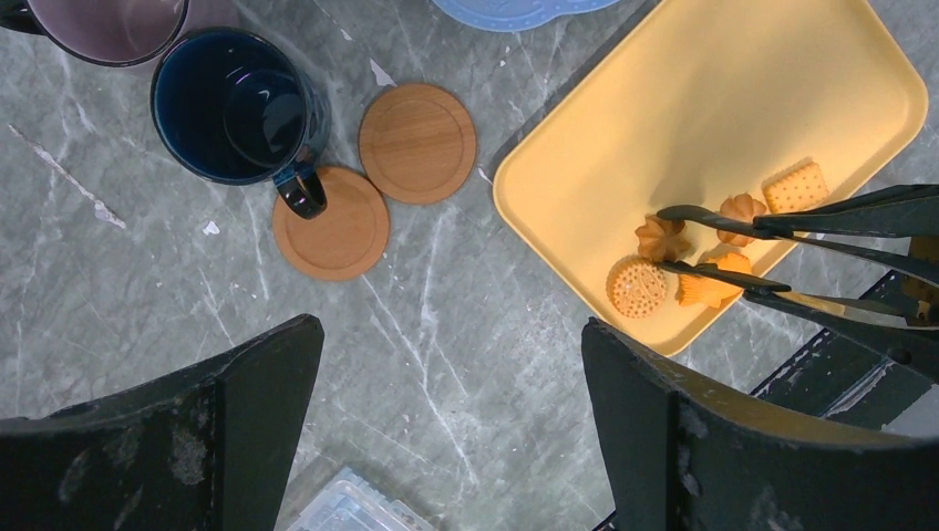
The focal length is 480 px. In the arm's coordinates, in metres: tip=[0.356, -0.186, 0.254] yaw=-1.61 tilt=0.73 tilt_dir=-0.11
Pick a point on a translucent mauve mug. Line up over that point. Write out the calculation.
Translucent mauve mug: pixel (115, 33)
Going straight down, the gripper lands at: (443, 243)
Offset right in the image ≈ -0.216 m
Offset up in the image ≈ 0.143 m
Image right, in the arm's axes = (cos(yaw), sin(yaw)) = (cos(-1.61), sin(-1.61)) = (-0.039, -0.999)
Image up, in the arm's axes = (-sin(yaw), cos(yaw)) = (0.999, -0.039)
Move = offset right × image right + offset up × image up = -0.216 × (-0.039, -0.999) + 0.143 × (0.999, -0.039) = (0.151, 0.210) m
Target = tip + move = (0.356, -0.186) + (0.151, 0.210) = (0.507, 0.024) m
Distance to move = √(0.151² + 0.210²) = 0.259 m
Already lined up (within 0.02 m)? 0.259 ≥ 0.02, so no
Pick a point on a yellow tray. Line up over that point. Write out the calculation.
Yellow tray: pixel (744, 87)
Going straight down, the gripper lands at: (443, 243)
Offset right in the image ≈ 0.237 m
Offset up in the image ≈ 0.125 m
Image right, in the arm's axes = (cos(yaw), sin(yaw)) = (cos(-1.61), sin(-1.61)) = (-0.039, -0.999)
Image up, in the arm's axes = (-sin(yaw), cos(yaw)) = (0.999, -0.039)
Move = offset right × image right + offset up × image up = 0.237 × (-0.039, -0.999) + 0.125 × (0.999, -0.039) = (0.116, -0.242) m
Target = tip + move = (0.356, -0.186) + (0.116, -0.242) = (0.472, -0.428) m
Distance to move = √(0.116² + (-0.242)²) = 0.268 m
Already lined up (within 0.02 m)? 0.268 ≥ 0.02, so no
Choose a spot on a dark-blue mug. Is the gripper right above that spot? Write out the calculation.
Dark-blue mug: pixel (239, 110)
Going straight down, the gripper lands at: (443, 243)
Offset right in the image ≈ -0.151 m
Offset up in the image ≈ 0.100 m
Image right, in the arm's axes = (cos(yaw), sin(yaw)) = (cos(-1.61), sin(-1.61)) = (-0.039, -0.999)
Image up, in the arm's axes = (-sin(yaw), cos(yaw)) = (0.999, -0.039)
Move = offset right × image right + offset up × image up = -0.151 × (-0.039, -0.999) + 0.100 × (0.999, -0.039) = (0.106, 0.147) m
Target = tip + move = (0.356, -0.186) + (0.106, 0.147) = (0.462, -0.039) m
Distance to move = √(0.106² + 0.147²) = 0.181 m
Lined up (within 0.02 m)? 0.181 ≥ 0.02, so no
